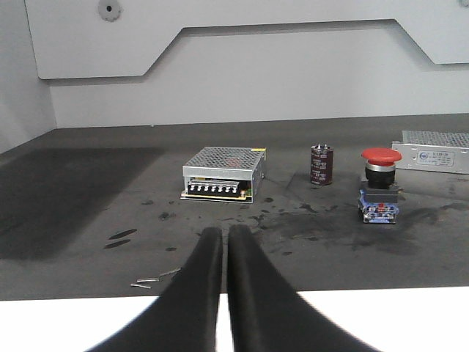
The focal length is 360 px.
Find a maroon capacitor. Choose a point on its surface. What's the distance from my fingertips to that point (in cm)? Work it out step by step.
Where the fingertips would meet: at (226, 251), depth ~ 12.0 cm
Maroon capacitor: at (322, 163), depth ~ 50.2 cm
Forward = object depth - fingertip depth = 50.2 - 12.0 = 38.2 cm
Right of the fingertips ~ 13.3 cm
Down from the fingertips ~ -2.5 cm
Straight-line distance = sqrt(forward**2 + right**2 + down**2) = sqrt(38.2**2 + 13.3**2 + (-2.5)**2) = 40.5 cm
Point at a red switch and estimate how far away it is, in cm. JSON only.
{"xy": [380, 185], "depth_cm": 38.7}
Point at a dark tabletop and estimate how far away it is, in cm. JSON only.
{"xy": [74, 191], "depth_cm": 52.8}
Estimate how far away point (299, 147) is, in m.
0.71
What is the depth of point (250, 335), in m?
0.06
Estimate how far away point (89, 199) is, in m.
0.49
